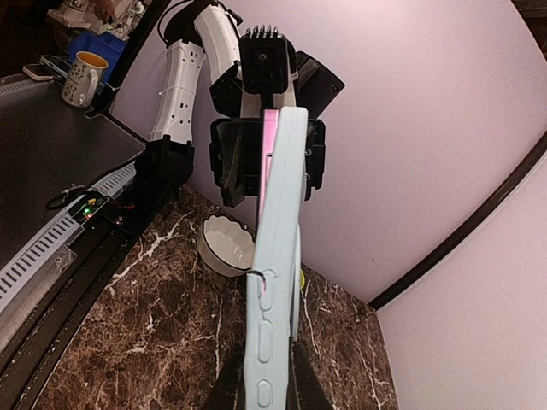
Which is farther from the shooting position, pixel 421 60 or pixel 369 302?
pixel 369 302

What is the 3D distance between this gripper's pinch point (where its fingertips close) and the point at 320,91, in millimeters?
268

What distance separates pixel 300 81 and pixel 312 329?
1.681ft

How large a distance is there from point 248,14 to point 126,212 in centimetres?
48.8

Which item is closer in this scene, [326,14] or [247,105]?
[247,105]

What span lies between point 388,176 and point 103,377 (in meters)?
0.73

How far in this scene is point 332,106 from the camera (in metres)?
0.64

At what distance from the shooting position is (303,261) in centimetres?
84.5

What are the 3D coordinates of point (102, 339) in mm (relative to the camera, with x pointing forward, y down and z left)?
(306, 170, 208)

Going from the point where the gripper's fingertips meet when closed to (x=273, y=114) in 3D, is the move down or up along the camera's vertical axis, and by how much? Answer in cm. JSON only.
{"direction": "up", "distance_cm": 9.2}

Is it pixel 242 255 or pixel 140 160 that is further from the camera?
pixel 242 255

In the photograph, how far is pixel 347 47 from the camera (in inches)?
22.68

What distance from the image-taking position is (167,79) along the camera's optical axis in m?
0.47

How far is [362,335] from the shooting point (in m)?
0.70

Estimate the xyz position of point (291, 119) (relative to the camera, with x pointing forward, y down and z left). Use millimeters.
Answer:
(116, -35, -10)

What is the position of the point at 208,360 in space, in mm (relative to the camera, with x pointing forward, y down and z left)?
(388, 230, 85)

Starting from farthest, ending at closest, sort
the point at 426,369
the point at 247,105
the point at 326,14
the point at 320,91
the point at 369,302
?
1. the point at 369,302
2. the point at 426,369
3. the point at 326,14
4. the point at 320,91
5. the point at 247,105

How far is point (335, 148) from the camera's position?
689 millimetres

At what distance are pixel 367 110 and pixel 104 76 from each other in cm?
65.8

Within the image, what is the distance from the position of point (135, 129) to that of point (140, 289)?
46.3 cm

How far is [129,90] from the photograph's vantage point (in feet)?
2.12

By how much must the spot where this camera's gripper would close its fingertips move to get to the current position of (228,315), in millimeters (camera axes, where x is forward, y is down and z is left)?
(390, 139, 65)

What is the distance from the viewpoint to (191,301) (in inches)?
17.88

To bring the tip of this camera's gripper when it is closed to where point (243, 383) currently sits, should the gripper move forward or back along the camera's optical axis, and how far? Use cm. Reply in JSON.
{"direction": "back", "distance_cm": 2.5}

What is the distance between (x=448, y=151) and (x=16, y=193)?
3.090 ft

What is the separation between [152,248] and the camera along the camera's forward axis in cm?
47.8

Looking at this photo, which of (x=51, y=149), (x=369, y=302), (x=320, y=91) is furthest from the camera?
(x=369, y=302)
